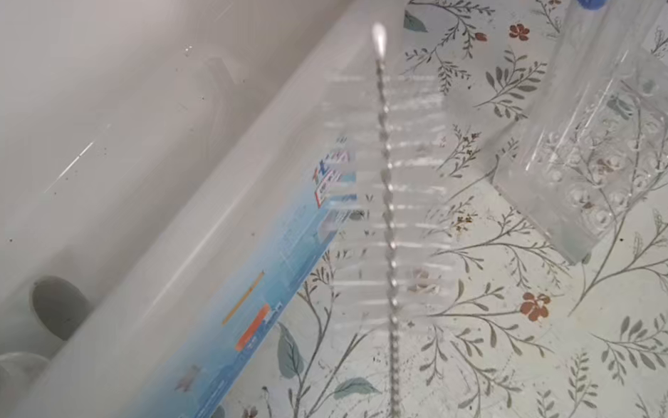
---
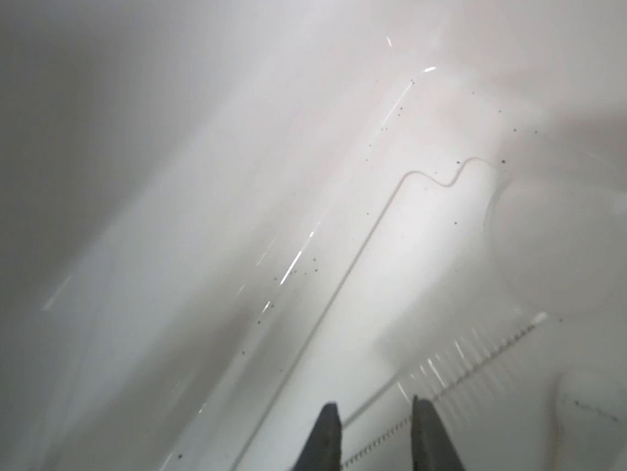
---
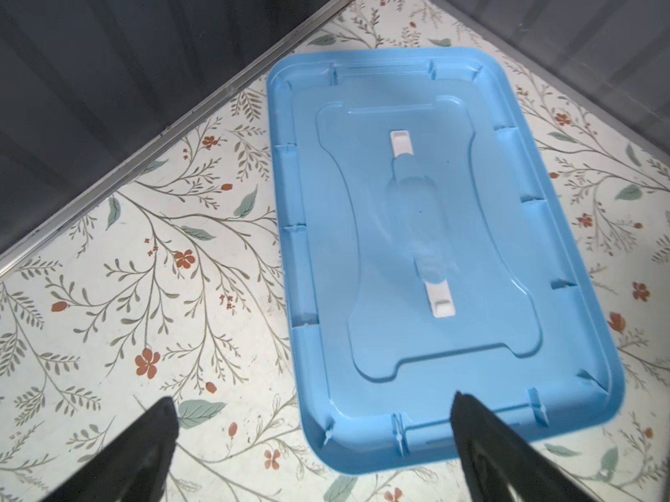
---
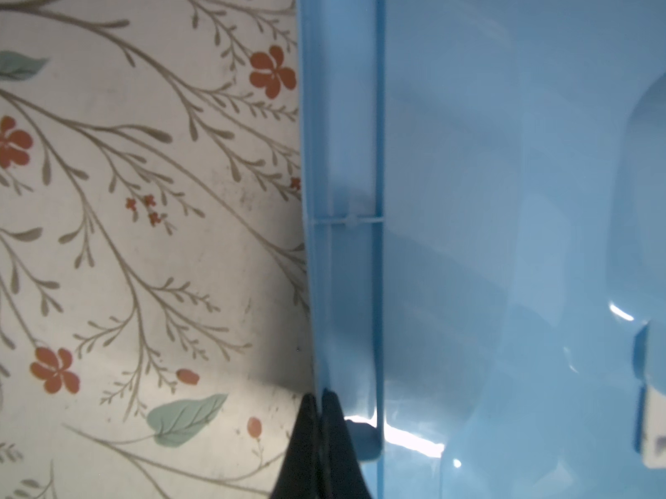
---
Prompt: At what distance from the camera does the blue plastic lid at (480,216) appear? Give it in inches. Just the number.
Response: 3.7

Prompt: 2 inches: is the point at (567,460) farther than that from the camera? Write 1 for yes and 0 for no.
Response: 1

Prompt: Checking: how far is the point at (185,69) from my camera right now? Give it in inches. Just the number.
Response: 3.4

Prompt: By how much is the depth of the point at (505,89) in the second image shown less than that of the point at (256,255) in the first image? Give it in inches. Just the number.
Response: 2.0

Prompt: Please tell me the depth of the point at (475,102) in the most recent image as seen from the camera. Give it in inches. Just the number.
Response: 3.5

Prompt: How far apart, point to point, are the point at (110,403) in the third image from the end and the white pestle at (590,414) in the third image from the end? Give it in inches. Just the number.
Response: 7.2

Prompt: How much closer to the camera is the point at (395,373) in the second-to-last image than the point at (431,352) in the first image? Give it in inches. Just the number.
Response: 2.8

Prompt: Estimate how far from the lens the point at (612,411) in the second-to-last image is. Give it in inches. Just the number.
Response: 8.6

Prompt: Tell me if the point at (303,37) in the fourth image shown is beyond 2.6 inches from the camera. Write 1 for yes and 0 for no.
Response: 1

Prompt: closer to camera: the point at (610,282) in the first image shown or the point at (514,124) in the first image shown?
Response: point at (610,282) in the first image shown

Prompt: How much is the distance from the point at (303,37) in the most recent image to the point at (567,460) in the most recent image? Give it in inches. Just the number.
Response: 6.6

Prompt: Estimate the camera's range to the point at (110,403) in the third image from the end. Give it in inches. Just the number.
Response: 6.1

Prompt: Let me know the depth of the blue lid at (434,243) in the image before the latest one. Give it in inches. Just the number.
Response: 9.8

